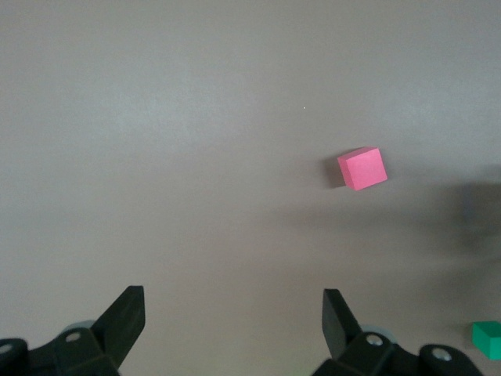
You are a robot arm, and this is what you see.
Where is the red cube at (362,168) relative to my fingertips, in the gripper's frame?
Shift 20.2 centimeters right, 7.1 centimeters up and 37.5 centimeters forward.
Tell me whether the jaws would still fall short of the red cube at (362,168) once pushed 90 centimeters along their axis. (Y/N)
N
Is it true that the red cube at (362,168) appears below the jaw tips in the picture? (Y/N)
N.
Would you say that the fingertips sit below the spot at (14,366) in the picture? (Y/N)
N.
